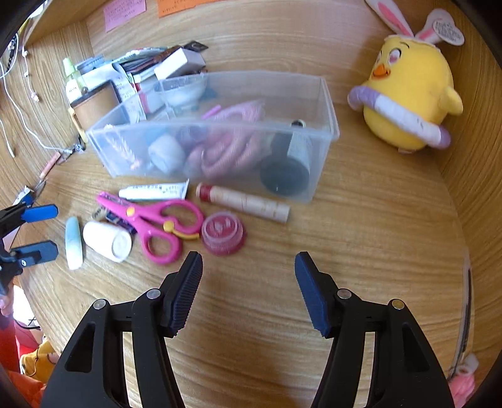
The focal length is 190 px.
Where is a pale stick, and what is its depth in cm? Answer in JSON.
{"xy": [247, 202], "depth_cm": 15.6}
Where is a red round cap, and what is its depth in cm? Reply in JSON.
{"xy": [223, 232], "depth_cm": 14.0}
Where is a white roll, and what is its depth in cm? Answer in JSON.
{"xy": [106, 240], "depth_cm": 12.4}
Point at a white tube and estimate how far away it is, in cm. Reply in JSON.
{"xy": [154, 191], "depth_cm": 17.5}
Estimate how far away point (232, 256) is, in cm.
14.1
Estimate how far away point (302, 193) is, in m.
0.158
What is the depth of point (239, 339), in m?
0.103
